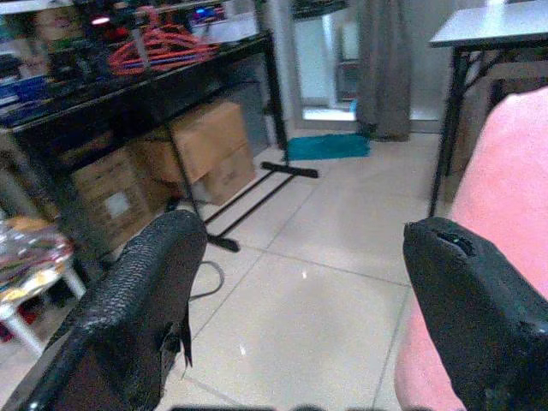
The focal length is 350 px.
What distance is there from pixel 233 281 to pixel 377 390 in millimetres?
571

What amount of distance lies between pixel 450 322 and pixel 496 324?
0.052ft

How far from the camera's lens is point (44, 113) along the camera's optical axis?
0.948 metres

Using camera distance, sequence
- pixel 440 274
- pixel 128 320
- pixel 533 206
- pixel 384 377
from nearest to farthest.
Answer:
pixel 128 320
pixel 440 274
pixel 533 206
pixel 384 377

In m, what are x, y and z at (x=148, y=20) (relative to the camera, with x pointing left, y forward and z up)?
(0.397, 1.055, 0.561)

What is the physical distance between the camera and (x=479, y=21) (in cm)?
104.8

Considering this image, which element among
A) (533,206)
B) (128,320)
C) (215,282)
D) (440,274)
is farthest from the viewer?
(215,282)

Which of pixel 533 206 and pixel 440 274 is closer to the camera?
pixel 440 274

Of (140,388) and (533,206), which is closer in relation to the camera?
(140,388)

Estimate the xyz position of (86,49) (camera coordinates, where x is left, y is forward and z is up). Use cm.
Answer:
(66.5, 119.9, 53.8)

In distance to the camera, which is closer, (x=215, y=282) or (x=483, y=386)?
(x=483, y=386)

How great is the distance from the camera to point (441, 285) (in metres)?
0.081

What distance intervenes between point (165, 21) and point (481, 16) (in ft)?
3.288

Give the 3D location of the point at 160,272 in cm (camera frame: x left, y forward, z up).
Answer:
(2.3, 6.9, -1.3)

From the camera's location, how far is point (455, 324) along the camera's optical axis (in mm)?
77

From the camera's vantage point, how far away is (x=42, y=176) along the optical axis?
956mm

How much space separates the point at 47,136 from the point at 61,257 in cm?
35.3

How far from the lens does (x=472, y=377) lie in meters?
0.072

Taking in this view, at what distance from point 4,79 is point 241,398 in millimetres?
1243

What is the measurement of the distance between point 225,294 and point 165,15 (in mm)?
923

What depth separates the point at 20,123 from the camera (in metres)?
0.896

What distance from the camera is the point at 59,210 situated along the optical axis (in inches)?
40.00

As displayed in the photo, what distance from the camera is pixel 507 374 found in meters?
0.063
